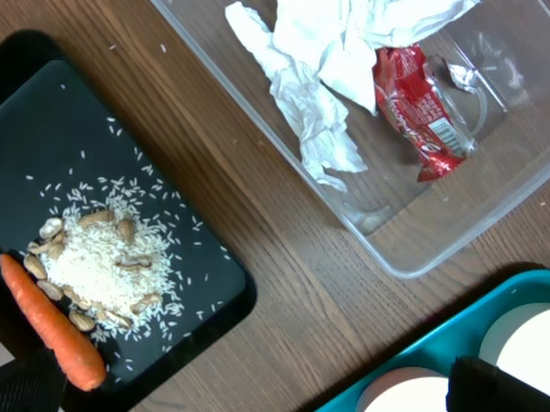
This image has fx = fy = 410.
If the gripper were lined up over the red wrapper but meant to reach the carrot, which way should it shift in the image, left or right? Left.
The arm nudges the red wrapper directly toward the carrot. In which image direction does the red wrapper move, right or left? Left.
